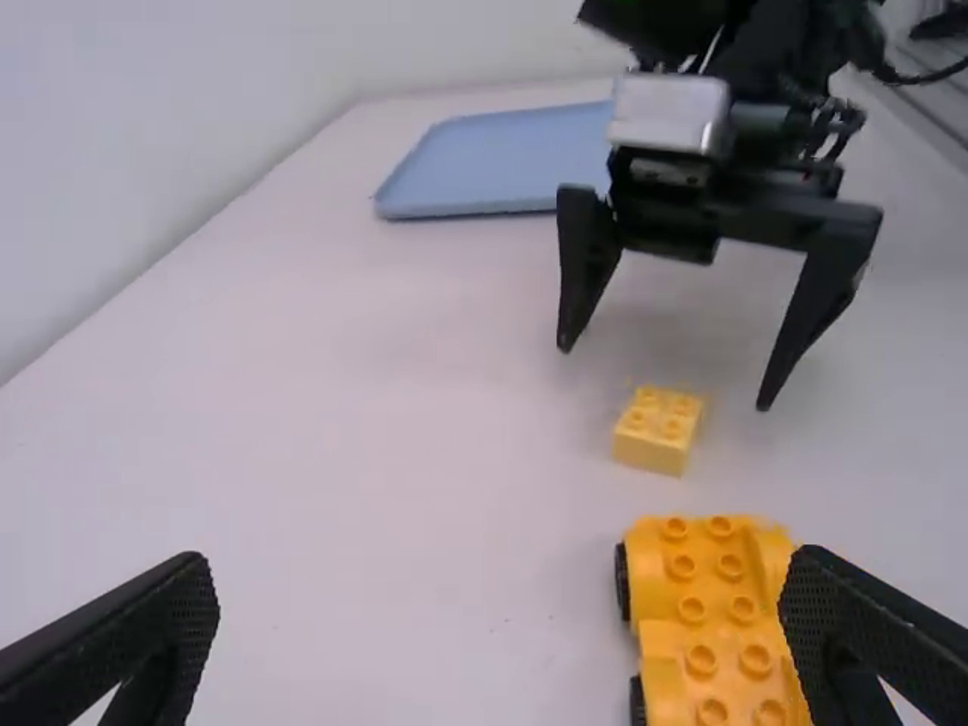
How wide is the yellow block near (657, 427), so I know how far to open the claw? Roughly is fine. 3 cm
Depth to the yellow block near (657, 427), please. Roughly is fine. 27 cm
